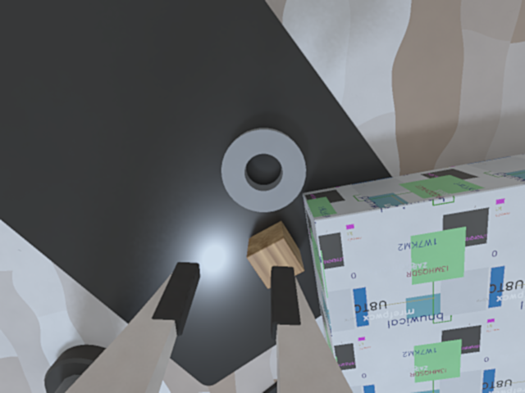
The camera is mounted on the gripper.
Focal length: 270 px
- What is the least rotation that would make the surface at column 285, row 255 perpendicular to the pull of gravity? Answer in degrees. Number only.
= 0
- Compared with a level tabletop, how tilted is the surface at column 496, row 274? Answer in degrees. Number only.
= 0
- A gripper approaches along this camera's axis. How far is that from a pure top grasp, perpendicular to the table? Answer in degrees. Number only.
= 18
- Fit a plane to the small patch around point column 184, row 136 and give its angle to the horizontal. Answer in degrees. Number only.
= 0
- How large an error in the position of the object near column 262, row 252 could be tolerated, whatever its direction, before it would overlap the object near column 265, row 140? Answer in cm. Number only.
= 2
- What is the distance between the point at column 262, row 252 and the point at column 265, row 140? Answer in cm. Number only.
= 9
